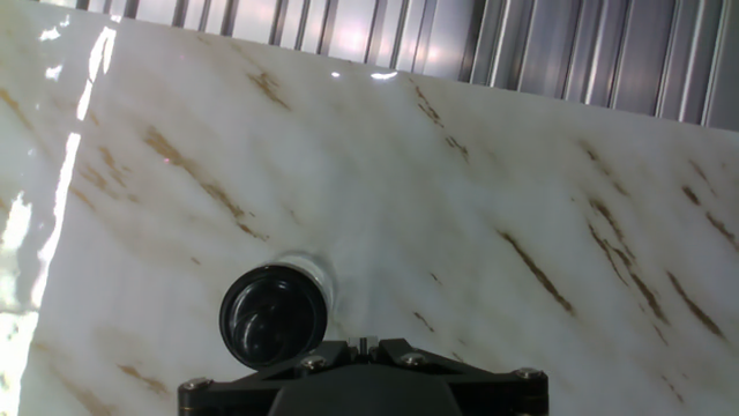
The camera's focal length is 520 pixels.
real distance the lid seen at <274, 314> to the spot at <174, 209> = 0.164 m
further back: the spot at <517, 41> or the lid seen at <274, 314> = the spot at <517, 41>
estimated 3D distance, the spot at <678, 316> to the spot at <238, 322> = 0.346 m
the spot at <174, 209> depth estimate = 0.415 m
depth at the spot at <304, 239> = 0.417 m
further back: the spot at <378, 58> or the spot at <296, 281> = the spot at <378, 58>
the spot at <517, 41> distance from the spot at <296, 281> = 0.268 m
